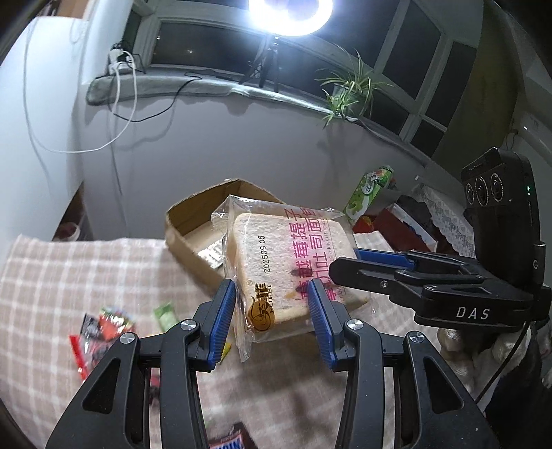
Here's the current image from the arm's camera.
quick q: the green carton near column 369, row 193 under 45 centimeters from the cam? no
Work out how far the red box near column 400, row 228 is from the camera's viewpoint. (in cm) 74.8 centimeters
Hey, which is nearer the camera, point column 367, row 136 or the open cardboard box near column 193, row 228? the open cardboard box near column 193, row 228
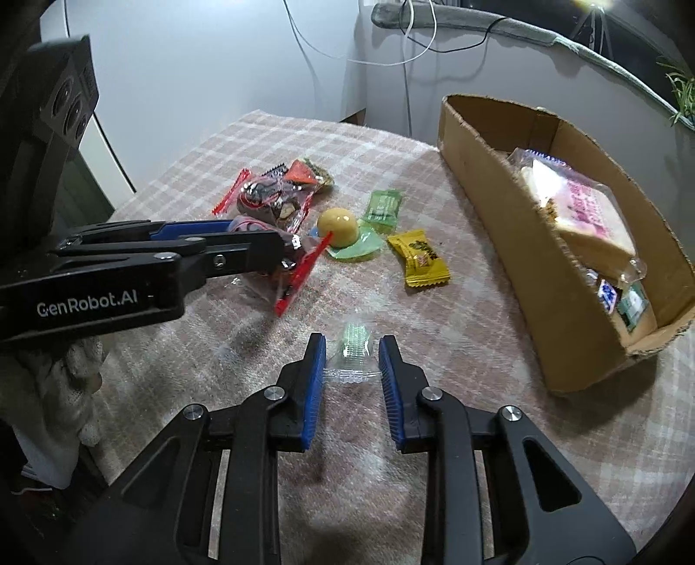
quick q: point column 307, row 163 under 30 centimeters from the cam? yes
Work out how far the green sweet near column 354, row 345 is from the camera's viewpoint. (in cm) 13.5 centimeters
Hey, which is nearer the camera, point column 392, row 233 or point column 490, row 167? point column 490, row 167
